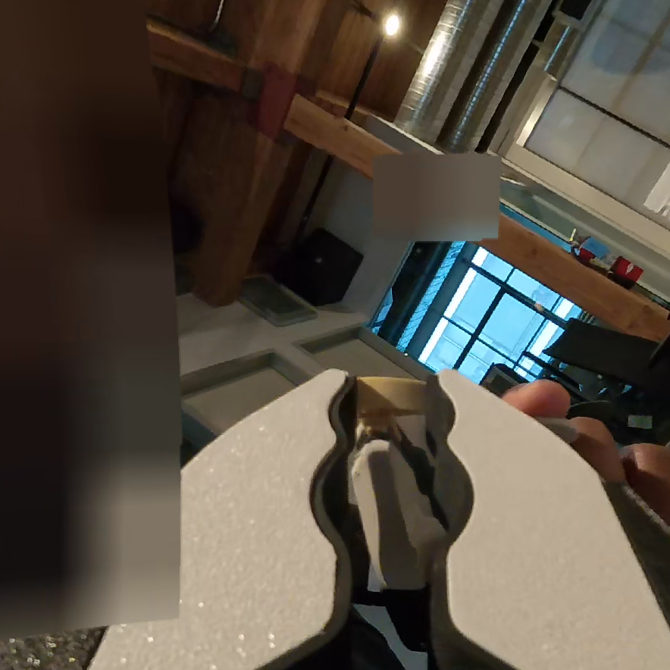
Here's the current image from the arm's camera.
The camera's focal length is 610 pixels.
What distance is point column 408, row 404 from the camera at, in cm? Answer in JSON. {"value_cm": 14.5}
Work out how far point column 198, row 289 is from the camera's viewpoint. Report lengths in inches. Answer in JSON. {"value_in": 158.1}
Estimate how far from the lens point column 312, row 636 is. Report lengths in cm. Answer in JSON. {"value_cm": 6.7}
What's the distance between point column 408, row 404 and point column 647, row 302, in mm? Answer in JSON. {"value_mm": 3004}
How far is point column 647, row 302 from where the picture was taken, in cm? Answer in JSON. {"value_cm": 277.5}
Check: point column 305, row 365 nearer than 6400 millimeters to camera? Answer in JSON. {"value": true}
